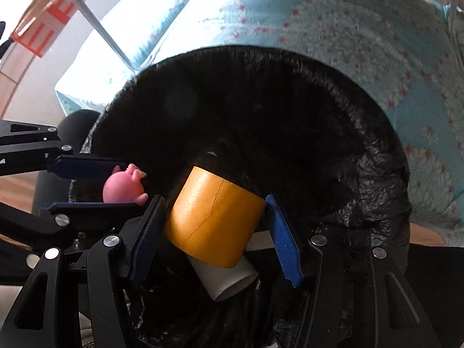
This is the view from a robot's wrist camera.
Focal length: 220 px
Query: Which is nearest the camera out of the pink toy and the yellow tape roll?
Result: the yellow tape roll
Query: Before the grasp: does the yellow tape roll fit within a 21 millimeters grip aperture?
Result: No
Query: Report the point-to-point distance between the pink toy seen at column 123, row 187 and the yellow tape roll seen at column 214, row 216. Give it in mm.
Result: It's about 60 millimeters.
